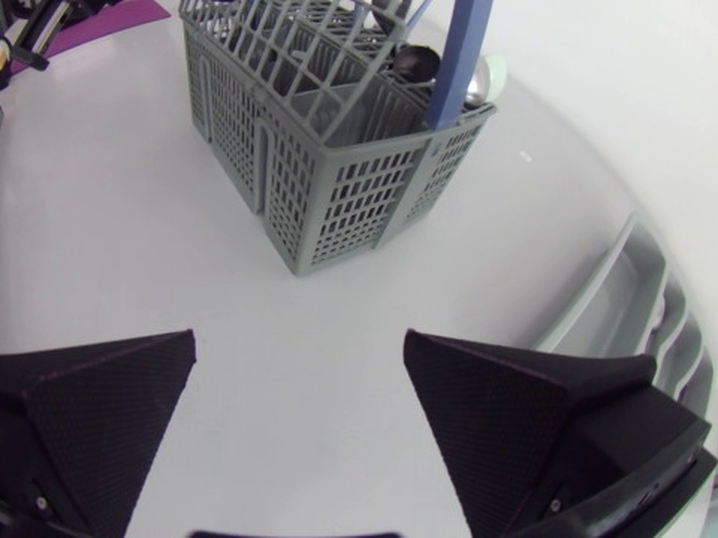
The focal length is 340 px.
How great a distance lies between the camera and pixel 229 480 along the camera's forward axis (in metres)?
0.158

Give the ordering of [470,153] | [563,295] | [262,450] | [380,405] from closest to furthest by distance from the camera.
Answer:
[262,450]
[380,405]
[563,295]
[470,153]

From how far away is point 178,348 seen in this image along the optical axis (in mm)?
86

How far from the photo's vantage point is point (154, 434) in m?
0.069

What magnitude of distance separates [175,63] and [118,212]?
0.883 feet

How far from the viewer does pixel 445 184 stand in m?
0.256

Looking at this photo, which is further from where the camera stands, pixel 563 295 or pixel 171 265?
pixel 563 295

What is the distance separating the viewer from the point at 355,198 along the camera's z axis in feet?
0.605

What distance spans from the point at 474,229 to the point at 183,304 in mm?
257

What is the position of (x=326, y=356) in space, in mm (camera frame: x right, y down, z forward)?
(-20, 56, 214)

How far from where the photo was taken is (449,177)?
0.809 ft

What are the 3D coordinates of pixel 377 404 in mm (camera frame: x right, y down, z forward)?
(14, 86, 206)

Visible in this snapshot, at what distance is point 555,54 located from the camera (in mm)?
496

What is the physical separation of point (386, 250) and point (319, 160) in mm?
134

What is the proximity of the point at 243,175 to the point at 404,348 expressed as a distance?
189 mm

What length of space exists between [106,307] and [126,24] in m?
0.582

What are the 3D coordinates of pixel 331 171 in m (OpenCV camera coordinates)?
(-0.012, -0.045, 0.152)

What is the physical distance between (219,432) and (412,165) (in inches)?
7.54

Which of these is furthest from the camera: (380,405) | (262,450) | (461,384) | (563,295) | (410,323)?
(563,295)

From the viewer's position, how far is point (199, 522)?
5.49 inches

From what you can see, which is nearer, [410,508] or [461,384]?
[461,384]

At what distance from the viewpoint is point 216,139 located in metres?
0.255

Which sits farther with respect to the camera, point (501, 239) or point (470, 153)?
point (470, 153)
